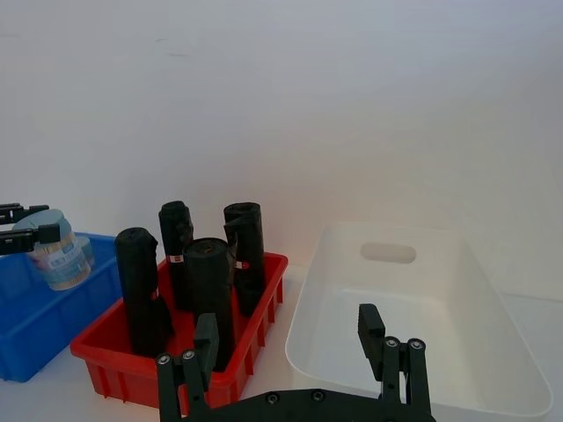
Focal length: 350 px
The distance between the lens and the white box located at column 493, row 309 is 343 millimeters.
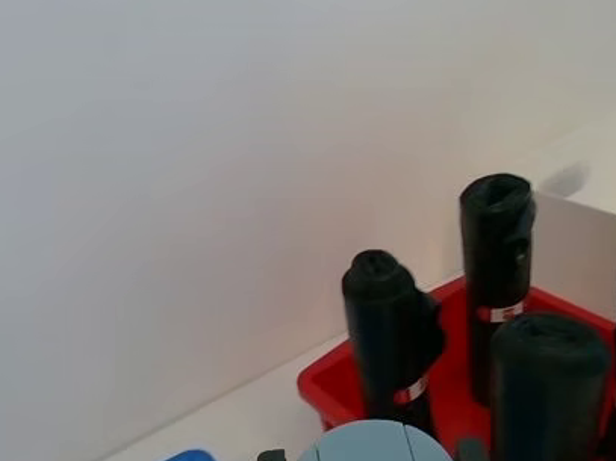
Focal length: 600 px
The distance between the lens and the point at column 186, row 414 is 457 millimeters.
